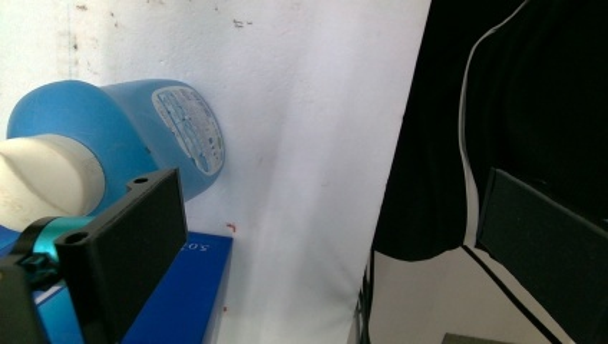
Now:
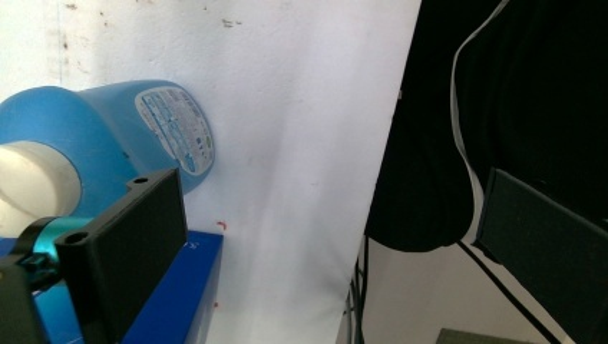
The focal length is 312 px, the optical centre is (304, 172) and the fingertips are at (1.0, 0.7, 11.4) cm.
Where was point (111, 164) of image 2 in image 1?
[134, 159]
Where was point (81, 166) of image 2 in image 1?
[105, 161]
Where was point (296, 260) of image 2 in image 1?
[305, 263]
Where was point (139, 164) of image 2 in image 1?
[160, 160]
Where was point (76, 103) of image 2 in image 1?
[100, 98]
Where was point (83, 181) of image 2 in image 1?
[108, 175]
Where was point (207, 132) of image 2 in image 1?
[217, 133]
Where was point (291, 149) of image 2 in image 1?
[301, 150]
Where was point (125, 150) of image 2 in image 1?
[147, 146]
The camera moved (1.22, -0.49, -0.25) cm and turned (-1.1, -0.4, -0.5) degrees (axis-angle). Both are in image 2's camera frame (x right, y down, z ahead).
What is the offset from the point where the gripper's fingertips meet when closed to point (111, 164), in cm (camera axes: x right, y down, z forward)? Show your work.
Same point in image 1: (134, 159)
Lens distortion: small
With the camera's turn undone = (134, 159) rotated by (1.1, 0.4, 0.5) degrees = (137, 152)
Shift in x = 137 − 111 = 26 px
Pixels from centre = 137 − 304 = -167 px
Depth = (focal length × move right − pixels from centre × move ahead) ÷ shift = (312 × 1.22 − (-167) × (-0.25)) ÷ 26 = (380.64 − 41.75) ÷ 26 = 338.89 ÷ 26 = 13.0 cm
Right of the camera = (x − centre x) × depth ÷ focal length = (111 − 304) × 13.0 ÷ 312 = -8.0 cm
Down from the camera = (y − centre y) × depth ÷ focal length = (164 − 172) × 13.0 ÷ 312 = -0.3 cm
Offset = (right, down, depth) − fingertips = (-8.0, -0.3, 13.0) − (1.0, 0.7, 11.4) = (-9.0, -1.0, 1.6) cm
Between the fingers? no
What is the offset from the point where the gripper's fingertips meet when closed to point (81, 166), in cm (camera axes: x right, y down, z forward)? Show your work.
Same point in image 1: (105, 161)
Lens distortion: small
With the camera's turn undone = (105, 161) rotated by (1.1, 0.4, 0.5) degrees = (108, 153)
Shift in x = 108 − 81 = 27 px
Pixels from centre = 108 − 304 = -196 px
Depth = (focal length × move right − pixels from centre × move ahead) ÷ shift = (312 × 1.22 − (-196) × (-0.25)) ÷ 27 = (380.64 − 49) ÷ 27 = 331.64 ÷ 27 = 12.3 cm
Right of the camera = (x − centre x) × depth ÷ focal length = (81 − 304) × 12.3 ÷ 312 = -8.8 cm
Down from the camera = (y − centre y) × depth ÷ focal length = (166 − 172) × 12.3 ÷ 312 = -0.2 cm
Offset = (right, down, depth) − fingertips = (-8.8, -0.2, 12.3) − (1.0, 0.7, 11.4) = (-9.8, -0.9, 0.9) cm
Between the fingers? no
